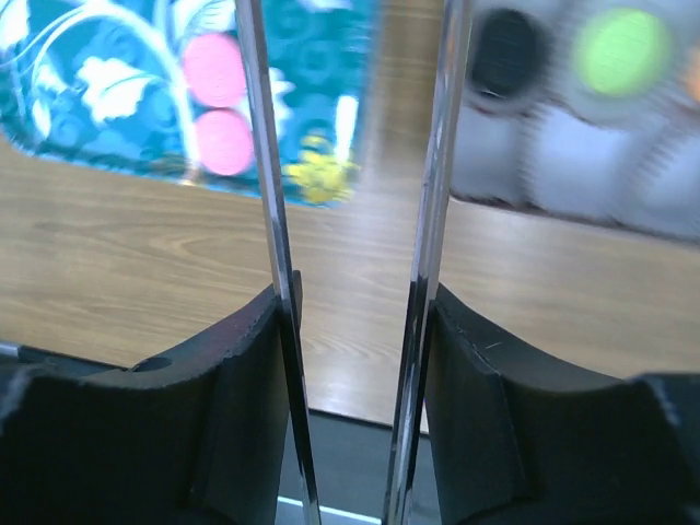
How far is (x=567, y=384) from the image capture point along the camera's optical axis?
6.2 centimetres

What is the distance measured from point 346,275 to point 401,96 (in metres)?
0.133

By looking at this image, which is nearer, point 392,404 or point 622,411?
point 622,411

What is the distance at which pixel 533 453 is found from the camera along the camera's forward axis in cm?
5.1

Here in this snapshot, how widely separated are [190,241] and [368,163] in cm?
15.3

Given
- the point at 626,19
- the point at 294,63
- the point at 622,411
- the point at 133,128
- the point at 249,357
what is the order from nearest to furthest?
the point at 622,411 < the point at 249,357 < the point at 626,19 < the point at 294,63 < the point at 133,128

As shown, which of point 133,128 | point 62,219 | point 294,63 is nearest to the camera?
point 294,63

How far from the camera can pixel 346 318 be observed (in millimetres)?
342

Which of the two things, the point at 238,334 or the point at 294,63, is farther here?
the point at 294,63

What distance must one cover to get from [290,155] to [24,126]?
8.04 inches

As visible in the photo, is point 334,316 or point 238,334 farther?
point 334,316

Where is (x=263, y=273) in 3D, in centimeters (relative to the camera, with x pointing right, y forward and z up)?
(-7.2, 33.7, -0.6)

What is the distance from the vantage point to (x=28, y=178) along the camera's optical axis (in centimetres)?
33.6

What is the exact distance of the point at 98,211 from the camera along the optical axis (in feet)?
1.107

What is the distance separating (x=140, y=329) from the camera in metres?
0.377

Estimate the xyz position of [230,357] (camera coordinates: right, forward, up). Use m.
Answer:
(-0.020, 0.069, -0.015)

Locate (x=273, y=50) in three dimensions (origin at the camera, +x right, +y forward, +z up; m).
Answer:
(-0.051, 0.268, 0.136)

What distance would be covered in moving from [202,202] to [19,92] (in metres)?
0.150

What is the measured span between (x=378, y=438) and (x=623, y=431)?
0.370 meters

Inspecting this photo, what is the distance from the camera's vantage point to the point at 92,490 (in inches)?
1.46

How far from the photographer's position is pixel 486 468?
2.60 inches

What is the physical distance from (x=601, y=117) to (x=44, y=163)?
1.283 feet

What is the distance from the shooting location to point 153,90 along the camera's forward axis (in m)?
0.289
